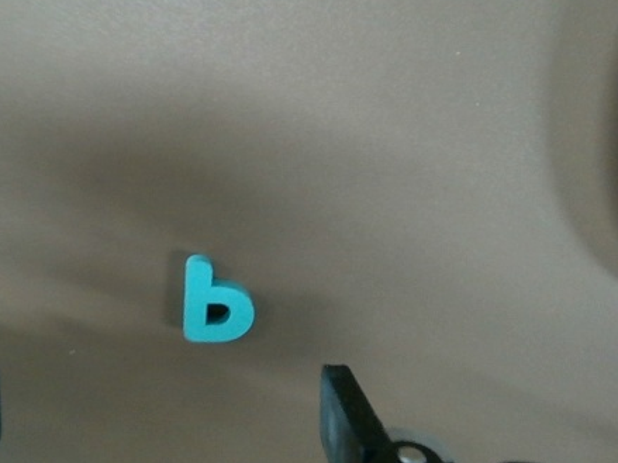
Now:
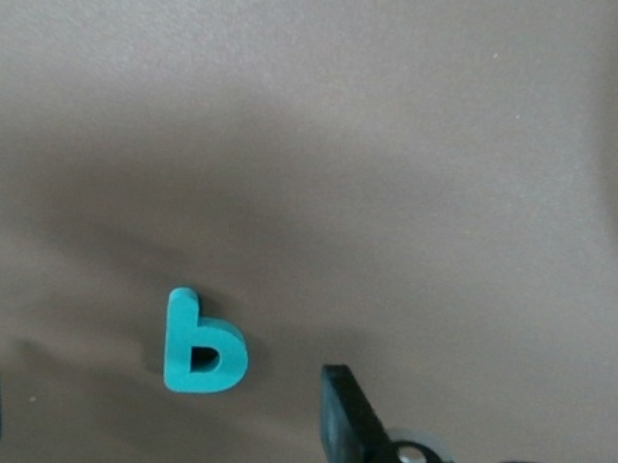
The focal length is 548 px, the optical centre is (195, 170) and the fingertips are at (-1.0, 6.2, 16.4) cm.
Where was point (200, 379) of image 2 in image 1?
[215, 330]
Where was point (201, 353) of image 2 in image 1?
[215, 309]
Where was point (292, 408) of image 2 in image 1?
[293, 355]
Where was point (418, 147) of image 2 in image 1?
[394, 131]
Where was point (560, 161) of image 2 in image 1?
[513, 140]
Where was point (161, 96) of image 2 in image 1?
[175, 92]
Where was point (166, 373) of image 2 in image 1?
[185, 326]
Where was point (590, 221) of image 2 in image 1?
[539, 191]
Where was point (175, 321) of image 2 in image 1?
[192, 283]
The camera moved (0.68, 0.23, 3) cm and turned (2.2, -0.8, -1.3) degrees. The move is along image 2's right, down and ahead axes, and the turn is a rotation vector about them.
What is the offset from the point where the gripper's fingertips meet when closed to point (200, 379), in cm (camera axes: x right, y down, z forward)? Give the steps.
Same point in image 1: (215, 330)
Lens distortion: small
Corrected for the turn = (215, 330) rotated by (-2.2, 0.8, 1.3) degrees = (219, 354)
Disparity in y = 354 - 379 = -25 px
Pixels from centre = 354 - 170 = 184 px
Depth = (focal length · move down - pixels from centre · move ahead) / disparity = (548 · 0.23 - 184 · 3) / (-25) = (126.04 - 552) / (-25) = -425.96 / (-25) = 17.0 cm
Right of the camera = (x - centre x) · depth / focal length = (200 - 195) · 17.0 / 548 = 0.2 cm
Down from the camera = (y - centre y) · depth / focal length = (379 - 170) · 17.0 / 548 = 6.5 cm
From the fingertips = (right, down, depth) - fingertips = (0.2, 6.5, 17.0) - (-1.0, 6.2, 16.4) = (1.2, 0.3, 0.6) cm
Between the fingers? maybe
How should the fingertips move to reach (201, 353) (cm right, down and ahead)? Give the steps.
Same point in image 1: (215, 309)
Lens distortion: small
Corrected for the turn = (215, 309) rotated by (-2.2, 0.8, 1.3) degrees = (219, 332)
Disparity in y = 332 - 353 = -21 px
Pixels from centre = 332 - 170 = 162 px
Depth = (focal length · move down - pixels from centre · move ahead) / disparity = (548 · 0.23 - 162 · 3) / (-21) = (126.04 - 486) / (-21) = -359.96 / (-21) = 17.1 cm
Right of the camera = (x - centre x) · depth / focal length = (201 - 195) · 17.1 / 548 = 0.2 cm
Down from the camera = (y - centre y) · depth / focal length = (353 - 170) · 17.1 / 548 = 5.7 cm
From the fingertips = (right, down, depth) - fingertips = (0.2, 5.7, 17.1) - (-1.0, 6.2, 16.4) = (1.2, -0.5, 0.7) cm
Between the fingers? maybe
